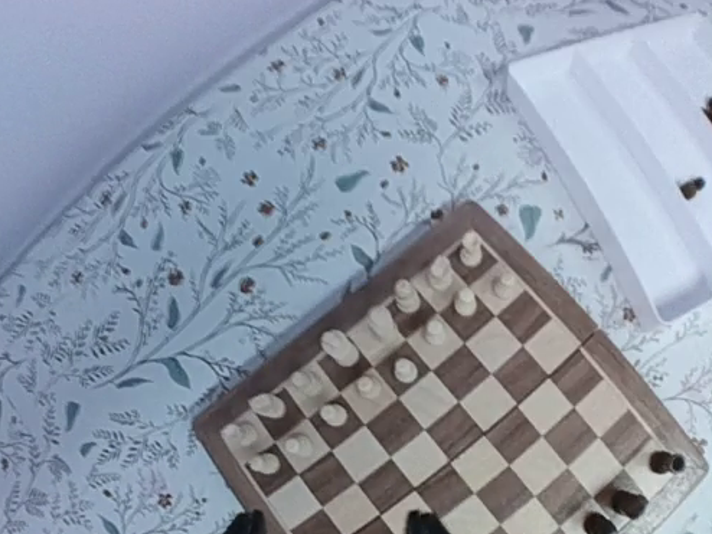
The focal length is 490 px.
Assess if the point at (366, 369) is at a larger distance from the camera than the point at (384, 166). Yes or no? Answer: No
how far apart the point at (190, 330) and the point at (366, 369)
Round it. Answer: My estimate is 17 centimetres.
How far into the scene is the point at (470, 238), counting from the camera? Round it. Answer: Roughly 35 centimetres.
